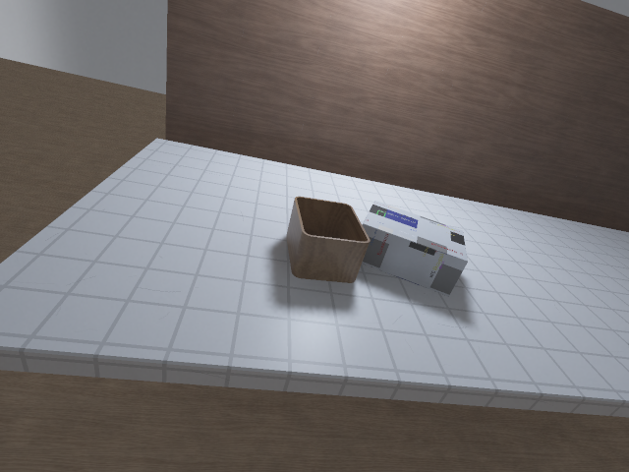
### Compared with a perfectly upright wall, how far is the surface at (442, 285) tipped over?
0 deg

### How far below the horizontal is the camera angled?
29 deg

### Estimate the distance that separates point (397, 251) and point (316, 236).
0.139 m

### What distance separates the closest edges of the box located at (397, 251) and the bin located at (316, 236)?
0.004 m

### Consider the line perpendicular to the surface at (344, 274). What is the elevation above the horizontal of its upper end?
0 deg

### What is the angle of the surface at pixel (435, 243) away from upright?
90 deg

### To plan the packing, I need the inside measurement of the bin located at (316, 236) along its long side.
0.112 m

